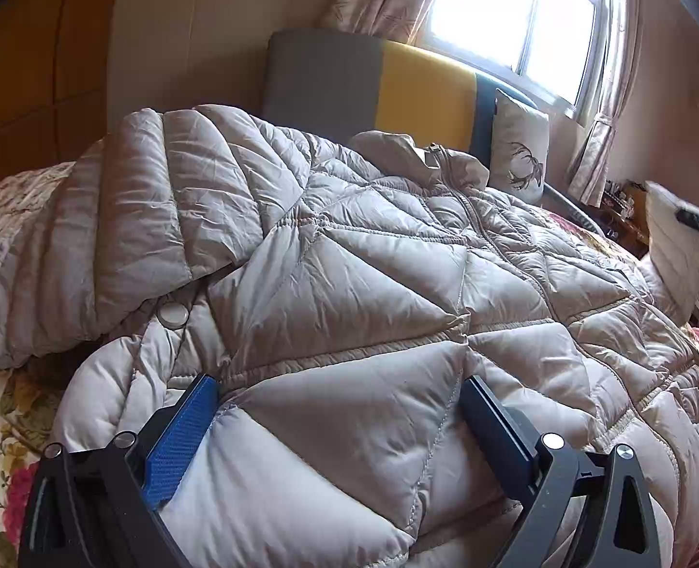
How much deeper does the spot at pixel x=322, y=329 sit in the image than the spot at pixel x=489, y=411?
3.6 cm behind.
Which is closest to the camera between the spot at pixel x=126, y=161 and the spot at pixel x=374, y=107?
The spot at pixel x=126, y=161 sits closer.
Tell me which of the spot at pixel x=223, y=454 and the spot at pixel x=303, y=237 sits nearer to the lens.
Should be the spot at pixel x=223, y=454.
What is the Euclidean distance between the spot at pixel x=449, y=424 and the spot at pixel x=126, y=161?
They're about 20.6 cm apart.
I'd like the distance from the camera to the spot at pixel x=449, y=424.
Around 9.8 cm.
